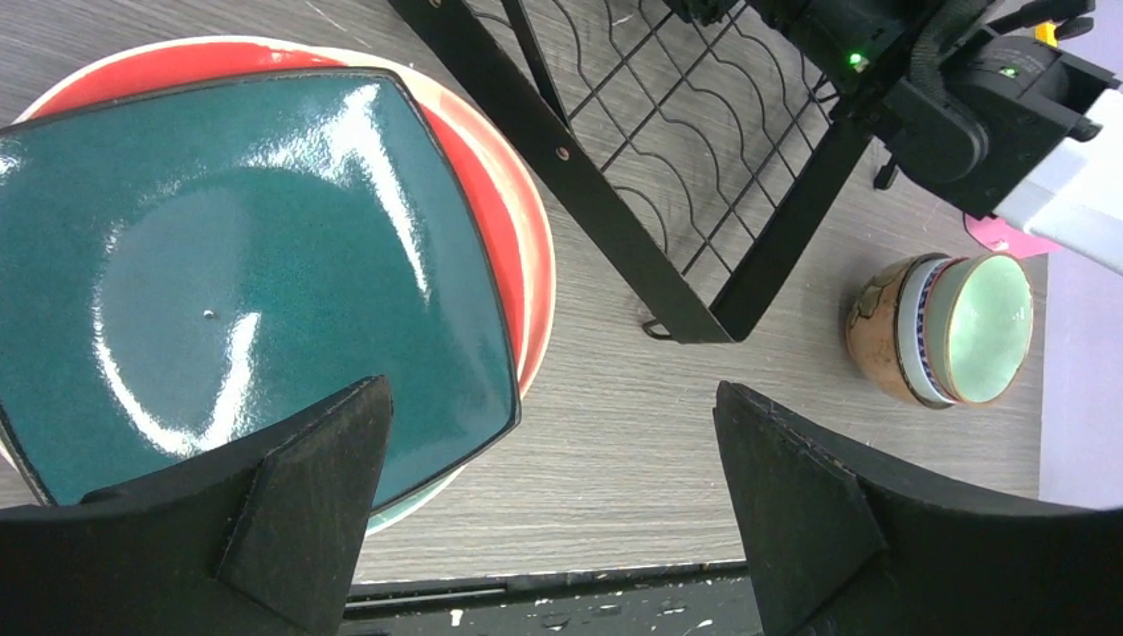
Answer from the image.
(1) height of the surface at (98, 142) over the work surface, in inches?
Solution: 2.2 in
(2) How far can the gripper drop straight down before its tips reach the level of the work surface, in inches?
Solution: 7.3 in
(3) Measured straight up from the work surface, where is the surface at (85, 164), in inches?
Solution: 2.1 in
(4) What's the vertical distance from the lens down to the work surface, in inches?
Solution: 12.5 in
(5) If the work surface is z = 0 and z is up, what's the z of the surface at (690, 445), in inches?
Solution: 0.0 in
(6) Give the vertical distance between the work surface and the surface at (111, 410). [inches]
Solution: 2.1 in
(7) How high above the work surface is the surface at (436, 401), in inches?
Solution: 2.8 in
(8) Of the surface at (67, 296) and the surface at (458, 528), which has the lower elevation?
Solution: The surface at (458, 528)
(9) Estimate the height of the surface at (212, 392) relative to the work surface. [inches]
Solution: 2.1 in
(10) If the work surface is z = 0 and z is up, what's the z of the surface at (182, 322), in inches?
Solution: 2.1 in
